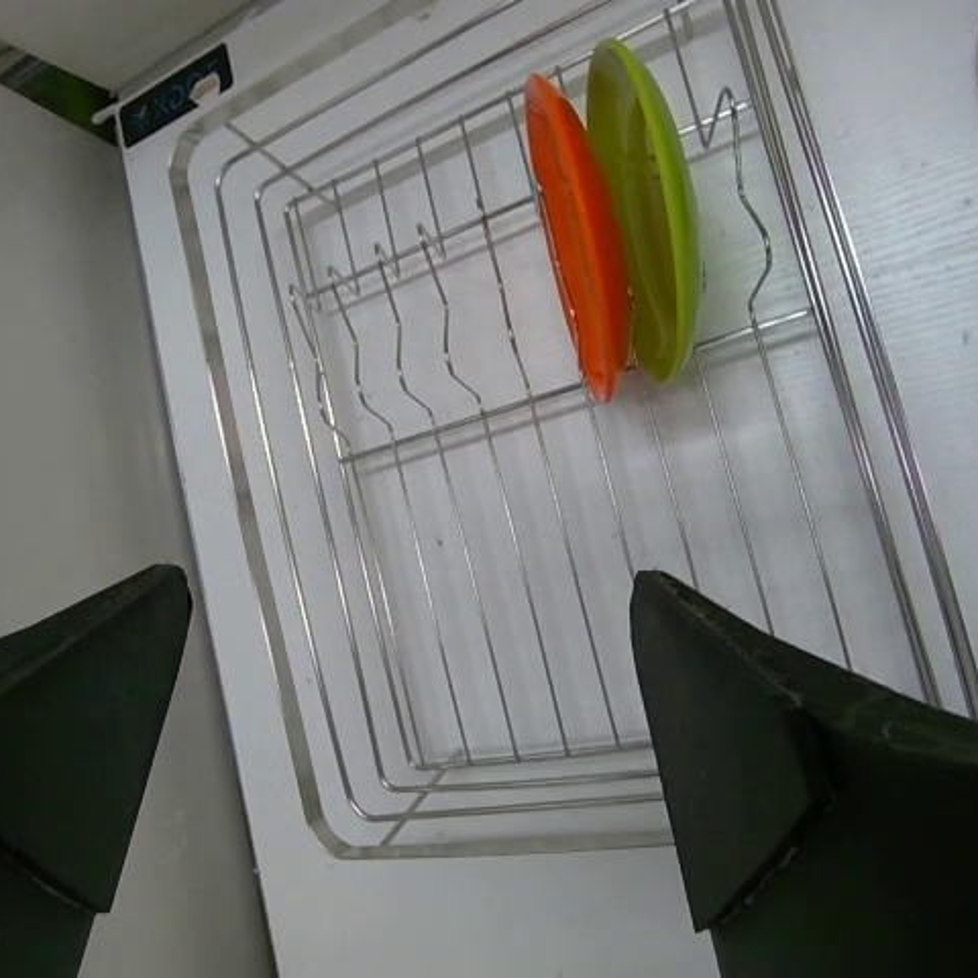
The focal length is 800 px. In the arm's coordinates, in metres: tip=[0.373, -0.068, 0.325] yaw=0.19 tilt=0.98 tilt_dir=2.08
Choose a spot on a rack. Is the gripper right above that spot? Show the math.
Rack: at (473, 510)
Where the gripper would land: (673, 540)
Gap right in the picture: about -0.117 m
Gap up in the picture: about 0.015 m
Picture right, in the arm's axes = (cos(yaw), sin(yaw)) = (cos(0.19), sin(0.19)) = (0.982, 0.189)
Picture up, in the arm's axes = (-sin(yaw), cos(yaw)) = (-0.189, 0.982)
Move = gap right * picture right + gap up * picture up = -0.117 * (0.982, 0.189) + 0.015 * (-0.189, 0.982) = (-0.118, -0.007) m
Target = tip + move = (0.373, -0.068) + (-0.118, -0.007) = (0.255, -0.075) m
Distance to move = sqrt((-0.118)^2 + (-0.007)^2) = 0.118 m
Lined up (within 0.02 m)? 0.118 >= 0.02, so no
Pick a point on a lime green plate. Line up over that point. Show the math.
Lime green plate: at (632, 123)
Where the gripper would land: (673, 540)
Gap right in the picture: about 0.005 m (measured in the arm's xy plane; from this camera angle, the point appears left of the landing spot)
Gap up in the picture: about 0.169 m
Picture right, in the arm's axes = (cos(yaw), sin(yaw)) = (cos(0.19), sin(0.19)) = (0.982, 0.189)
Picture up, in the arm's axes = (-sin(yaw), cos(yaw)) = (-0.189, 0.982)
Move = gap right * picture right + gap up * picture up = 0.005 * (0.982, 0.189) + 0.169 * (-0.189, 0.982) = (-0.027, 0.167) m
Target = tip + move = (0.373, -0.068) + (-0.027, 0.167) = (0.346, 0.099) m
Distance to move = sqrt((-0.027)^2 + 0.167^2) = 0.169 m
Lined up before moving (within 0.02 m)? 0.169 >= 0.02, so no
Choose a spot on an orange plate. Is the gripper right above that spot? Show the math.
Orange plate: at (585, 245)
Where the gripper would land: (673, 540)
Gap right in the picture: about -0.009 m
Gap up in the picture: about 0.116 m
Picture right, in the arm's axes = (cos(yaw), sin(yaw)) = (cos(0.19), sin(0.19)) = (0.982, 0.189)
Picture up, in the arm's axes = (-sin(yaw), cos(yaw)) = (-0.189, 0.982)
Move = gap right * picture right + gap up * picture up = -0.009 * (0.982, 0.189) + 0.116 * (-0.189, 0.982) = (-0.031, 0.112) m
Target = tip + move = (0.373, -0.068) + (-0.031, 0.112) = (0.342, 0.044) m
Distance to move = sqrt((-0.031)^2 + 0.112^2) = 0.116 m
Lined up (within 0.02 m)? 0.116 >= 0.02, so no
